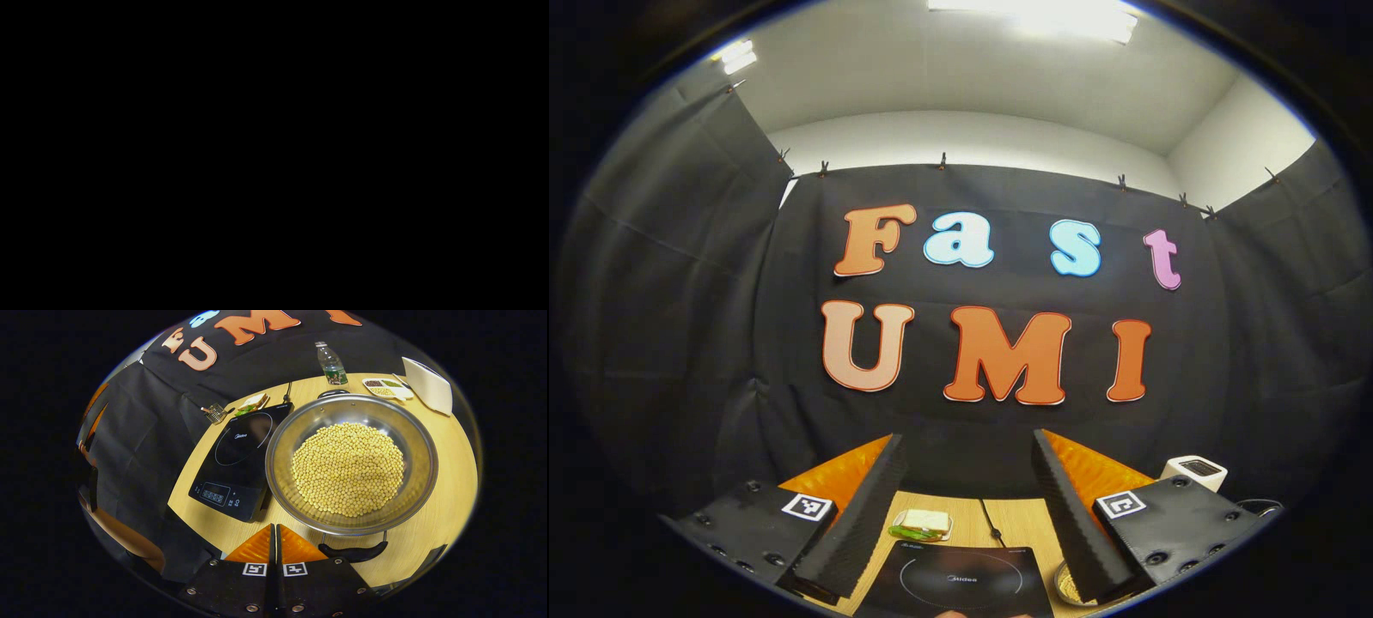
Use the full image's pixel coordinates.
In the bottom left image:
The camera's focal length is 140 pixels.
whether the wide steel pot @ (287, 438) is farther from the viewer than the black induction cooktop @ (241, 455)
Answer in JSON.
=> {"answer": false}
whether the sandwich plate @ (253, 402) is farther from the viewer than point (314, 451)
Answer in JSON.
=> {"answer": true}
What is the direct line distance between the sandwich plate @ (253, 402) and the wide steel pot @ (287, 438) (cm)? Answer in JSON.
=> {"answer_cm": 35.5}
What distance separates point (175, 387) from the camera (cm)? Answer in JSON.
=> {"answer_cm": 61.1}
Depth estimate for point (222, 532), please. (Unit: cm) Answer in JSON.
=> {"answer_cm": 27.3}
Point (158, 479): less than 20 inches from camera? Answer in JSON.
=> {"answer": false}
